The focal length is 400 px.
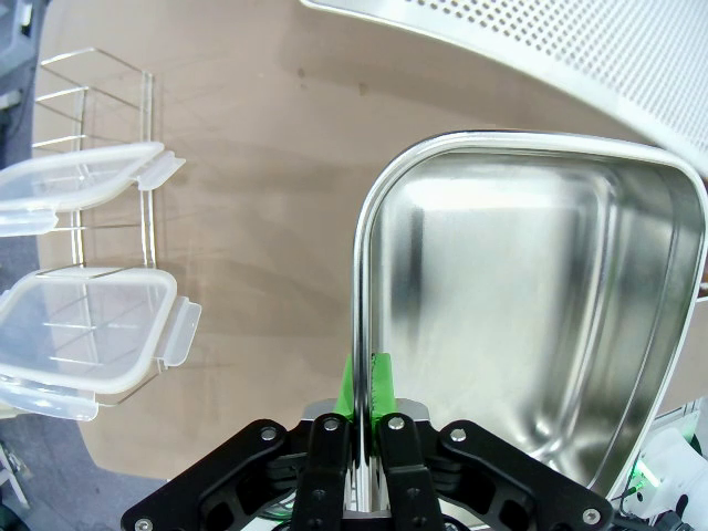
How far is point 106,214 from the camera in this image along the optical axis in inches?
13.91

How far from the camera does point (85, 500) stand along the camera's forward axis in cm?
136.6

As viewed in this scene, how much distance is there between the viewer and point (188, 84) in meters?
0.34

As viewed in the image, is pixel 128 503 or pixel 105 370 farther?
pixel 128 503

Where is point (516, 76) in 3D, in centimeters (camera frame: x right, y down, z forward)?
(16.1, -18.9, 34.6)

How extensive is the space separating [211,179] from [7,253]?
5.280 ft

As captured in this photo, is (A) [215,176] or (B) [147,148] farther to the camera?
(A) [215,176]

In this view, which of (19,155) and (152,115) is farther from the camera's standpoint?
(19,155)

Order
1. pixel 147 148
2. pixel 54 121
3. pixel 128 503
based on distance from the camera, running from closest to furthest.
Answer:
pixel 147 148, pixel 54 121, pixel 128 503

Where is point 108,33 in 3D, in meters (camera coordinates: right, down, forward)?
(-0.267, -0.254, 0.323)

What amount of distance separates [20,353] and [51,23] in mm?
385

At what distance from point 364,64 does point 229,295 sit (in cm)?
25.3

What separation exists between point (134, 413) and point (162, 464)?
72 mm

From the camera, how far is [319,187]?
358mm

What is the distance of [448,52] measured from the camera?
0.34 m

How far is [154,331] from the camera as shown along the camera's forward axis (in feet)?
0.87

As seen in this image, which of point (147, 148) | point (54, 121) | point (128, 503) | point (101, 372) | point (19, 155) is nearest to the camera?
point (101, 372)

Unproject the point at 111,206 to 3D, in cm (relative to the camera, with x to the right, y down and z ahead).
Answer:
(-24.7, -6.2, 35.3)

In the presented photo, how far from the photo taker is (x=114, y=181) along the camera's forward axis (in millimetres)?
220

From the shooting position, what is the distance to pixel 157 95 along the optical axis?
0.34 meters

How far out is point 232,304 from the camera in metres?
0.37

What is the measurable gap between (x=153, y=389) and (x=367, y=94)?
0.37 m

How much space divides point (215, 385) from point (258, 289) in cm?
11.5
